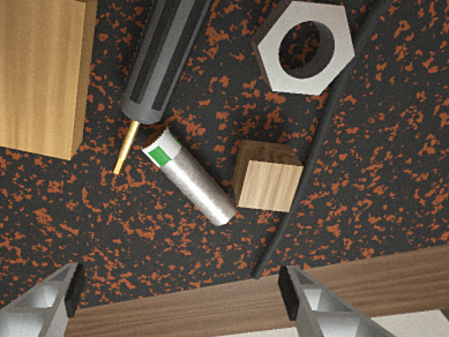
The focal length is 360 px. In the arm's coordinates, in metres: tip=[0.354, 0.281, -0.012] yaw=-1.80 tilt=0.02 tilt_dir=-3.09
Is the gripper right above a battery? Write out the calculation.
Battery: at (188, 176)
Where the gripper would land: (181, 182)
Error right in the image ≈ 0.004 m
Error up in the image ≈ 0.005 m
Image right, in the arm's axes = (cos(yaw), sin(yaw)) = (cos(-1.80), sin(-1.80)) = (-0.227, -0.974)
Image up, in the arm's axes = (-sin(yaw), cos(yaw)) = (0.974, -0.227)
Move = error right × image right + error up × image up = 0.004 × (-0.227, -0.974) + 0.005 × (0.974, -0.227) = (0.004, -0.005) m
New position = tip + move = (0.354, 0.281) + (0.004, -0.005) = (0.358, 0.276) m
Length of the move = √(0.004² + (-0.005)²) = 0.006 m
Lined up (within 0.02 m)? 0.006 < 0.02, so yes
